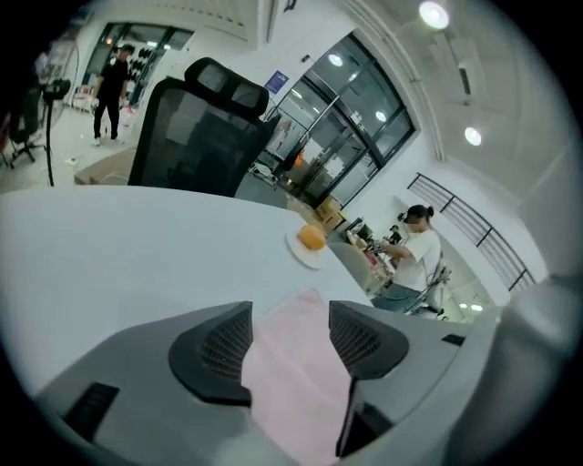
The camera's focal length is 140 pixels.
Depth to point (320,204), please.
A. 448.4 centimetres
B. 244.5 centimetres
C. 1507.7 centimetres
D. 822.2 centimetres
A

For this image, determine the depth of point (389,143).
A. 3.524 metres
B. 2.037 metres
A

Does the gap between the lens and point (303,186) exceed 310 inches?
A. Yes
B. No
B

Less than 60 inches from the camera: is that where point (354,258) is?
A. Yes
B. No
A

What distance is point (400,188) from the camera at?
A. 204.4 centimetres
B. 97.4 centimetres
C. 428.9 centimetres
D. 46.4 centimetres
C

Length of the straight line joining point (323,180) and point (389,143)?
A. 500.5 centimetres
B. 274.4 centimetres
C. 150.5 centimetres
B

